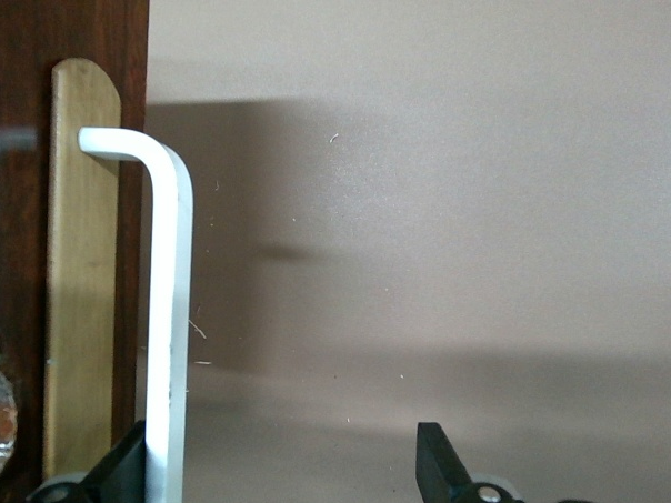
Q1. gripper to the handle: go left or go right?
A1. left

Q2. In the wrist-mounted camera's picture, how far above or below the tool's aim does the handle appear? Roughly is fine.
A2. up 103 mm

